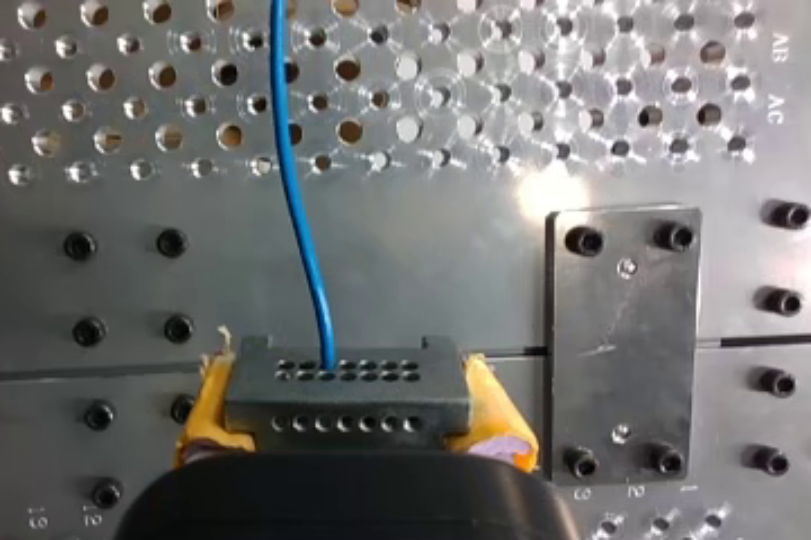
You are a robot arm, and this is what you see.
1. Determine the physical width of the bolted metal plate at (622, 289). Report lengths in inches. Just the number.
2.0
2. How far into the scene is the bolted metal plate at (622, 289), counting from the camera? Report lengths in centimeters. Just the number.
23.4
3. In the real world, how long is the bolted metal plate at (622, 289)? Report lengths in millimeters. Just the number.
98
